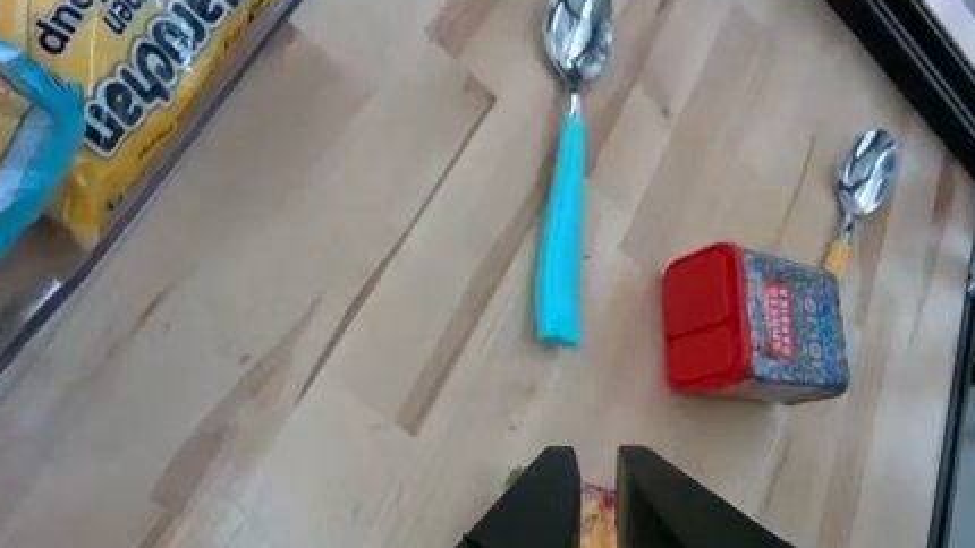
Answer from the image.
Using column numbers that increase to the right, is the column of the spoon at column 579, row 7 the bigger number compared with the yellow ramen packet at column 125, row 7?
yes
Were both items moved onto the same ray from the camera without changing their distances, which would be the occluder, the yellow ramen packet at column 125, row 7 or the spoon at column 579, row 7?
the yellow ramen packet
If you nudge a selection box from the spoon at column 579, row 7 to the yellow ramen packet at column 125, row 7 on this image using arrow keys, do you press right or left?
left
